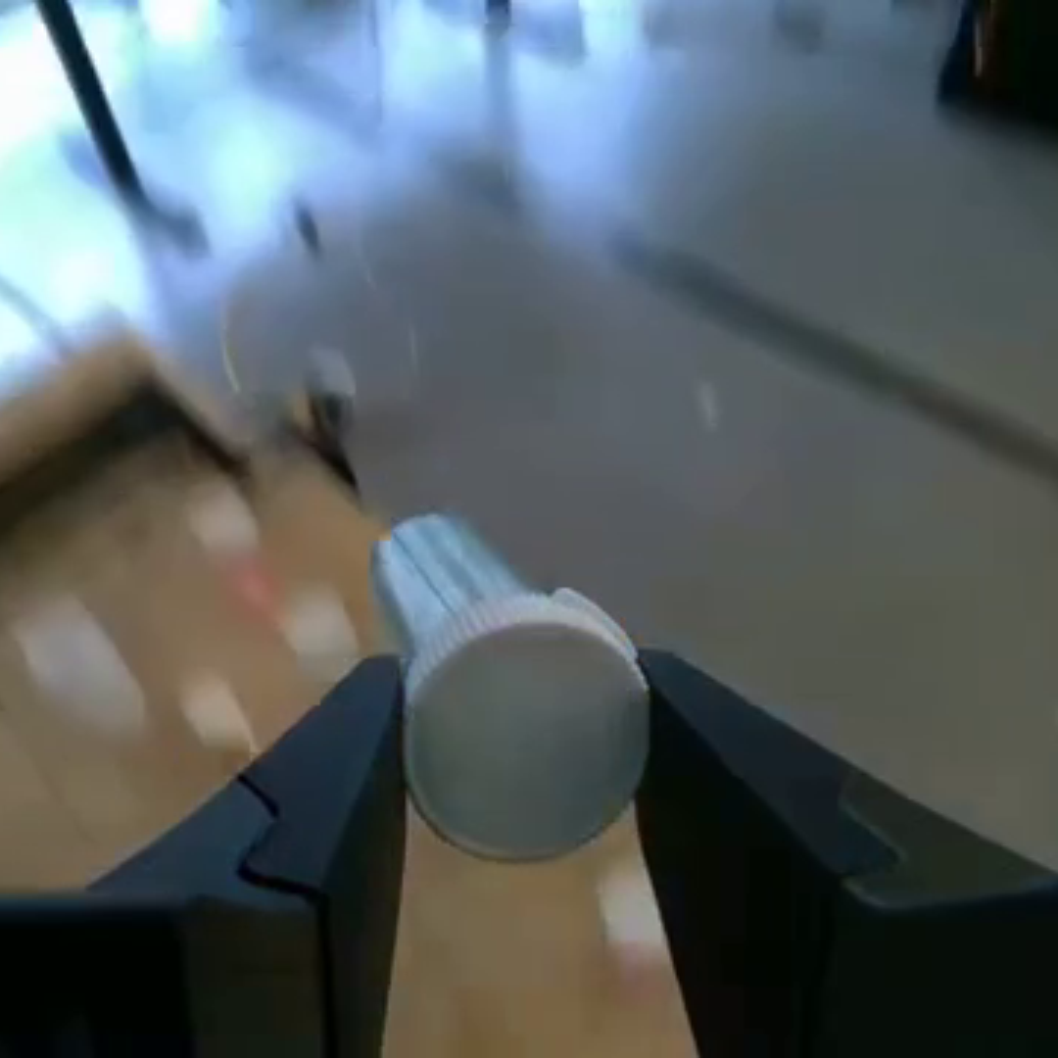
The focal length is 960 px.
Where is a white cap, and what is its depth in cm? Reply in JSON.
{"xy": [527, 692], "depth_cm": 9.5}
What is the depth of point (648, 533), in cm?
172.5
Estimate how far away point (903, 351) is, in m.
1.946
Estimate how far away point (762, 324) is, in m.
2.046
